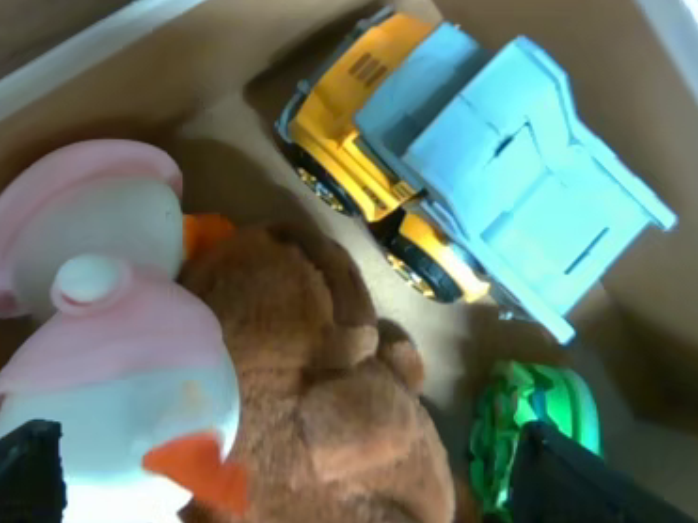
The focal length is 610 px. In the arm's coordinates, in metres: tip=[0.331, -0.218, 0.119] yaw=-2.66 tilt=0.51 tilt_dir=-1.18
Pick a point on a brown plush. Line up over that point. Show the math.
Brown plush: at (337, 444)
Where the gripper would land: (262, 385)
Error right in the image ≈ 0.018 m
Error up in the image ≈ -0.014 m
Image right, in the arm's axes = (cos(yaw), sin(yaw)) = (cos(-2.66), sin(-2.66)) = (-0.886, -0.463)
Image up, in the arm's axes = (-sin(yaw), cos(yaw)) = (0.463, -0.886)
Move = error right * image right + error up * image up = 0.018 * (-0.886, -0.463) + (-0.014) * (0.463, -0.886) = (-0.022, 0.004) m
Target = tip + move = (0.331, -0.218) + (-0.022, 0.004) = (0.309, -0.214) m
Distance to move = sqrt((-0.022)^2 + 0.004^2) = 0.022 m
Lined up before the move (within 0.02 m)? 0.022 >= 0.02, so no
